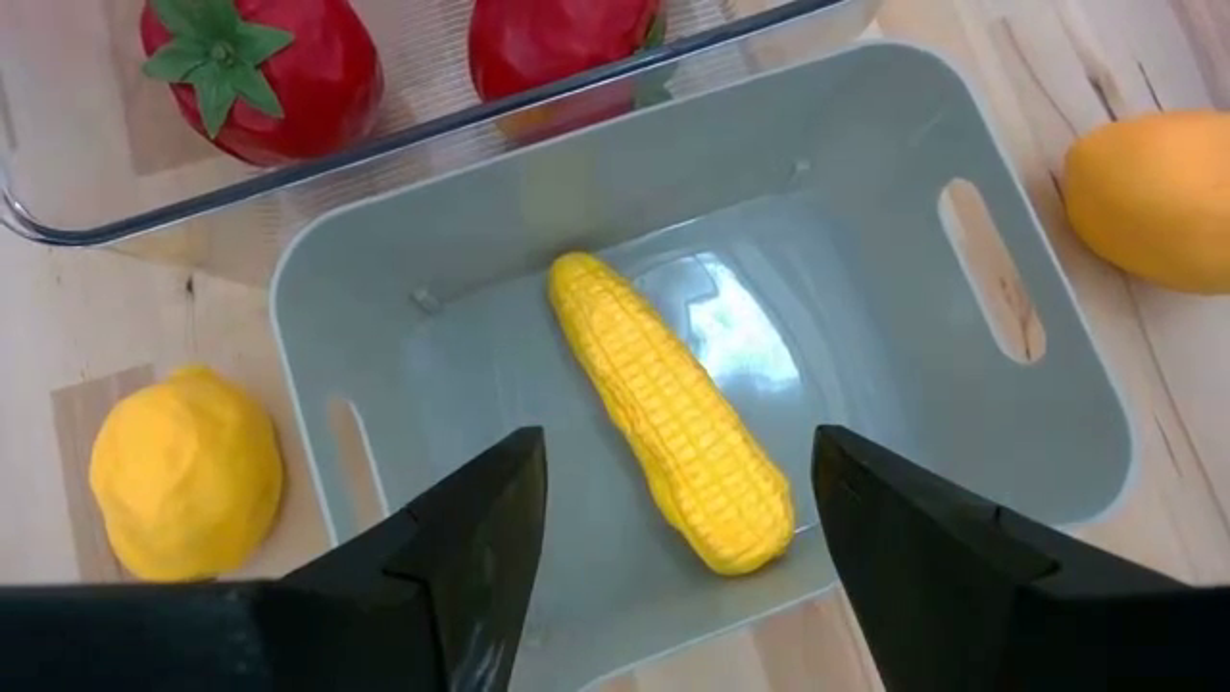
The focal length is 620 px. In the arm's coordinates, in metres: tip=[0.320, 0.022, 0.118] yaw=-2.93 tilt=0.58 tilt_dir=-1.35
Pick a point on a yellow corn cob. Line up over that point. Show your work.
Yellow corn cob: at (664, 414)
Spot straight below the gripper: (656, 474)
Error right in the picture ≈ 0.002 m
Error up in the picture ≈ 0.019 m
Picture right, in the arm's axes = (cos(yaw), sin(yaw)) = (cos(-2.93), sin(-2.93)) = (-0.978, -0.210)
Picture up, in the arm's axes = (-sin(yaw), cos(yaw)) = (0.210, -0.978)
Move = error right × picture right + error up × picture up = 0.002 × (-0.978, -0.210) + 0.019 × (0.210, -0.978) = (0.002, -0.019) m
New position = tip + move = (0.320, 0.022) + (0.002, -0.019) = (0.322, 0.003) m
Distance to move = √(0.002² + (-0.019)²) = 0.019 m
Lined up to begin with (within 0.02 m)? 0.019 < 0.02, so yes
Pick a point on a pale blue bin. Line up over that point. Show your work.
Pale blue bin: at (846, 250)
Spot straight below the gripper: (656, 474)
Error right in the picture ≈ 0.074 m
Error up in the picture ≈ 0.084 m
Picture right, in the arm's axes = (cos(yaw), sin(yaw)) = (cos(-2.93), sin(-2.93)) = (-0.978, -0.210)
Picture up, in the arm's axes = (-sin(yaw), cos(yaw)) = (0.210, -0.978)
Move = error right × picture right + error up × picture up = 0.074 × (-0.978, -0.210) + 0.084 × (0.210, -0.978) = (-0.055, -0.098) m
New position = tip + move = (0.320, 0.022) + (-0.055, -0.098) = (0.265, -0.076) m
Distance to move = √((-0.055)² + (-0.098)²) = 0.112 m
Lined up to begin with (within 0.02 m)? 0.112 ≥ 0.02, so no
